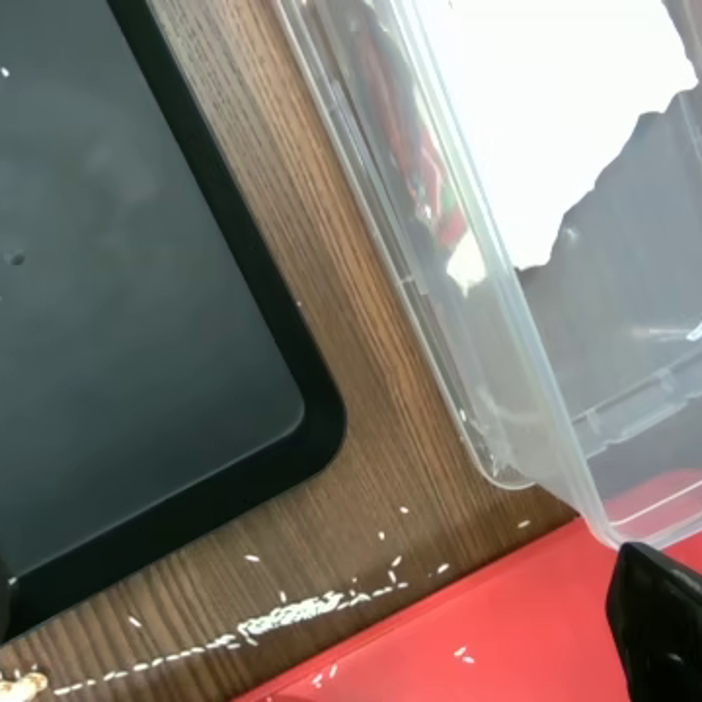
Suppose the lens faces north horizontally: is the black tray at pixel x=14, y=293 more to the west or east of the image centre?
West
Does moving the red tray at pixel x=521, y=634 to the image centre require increasing its x-coordinate?
No
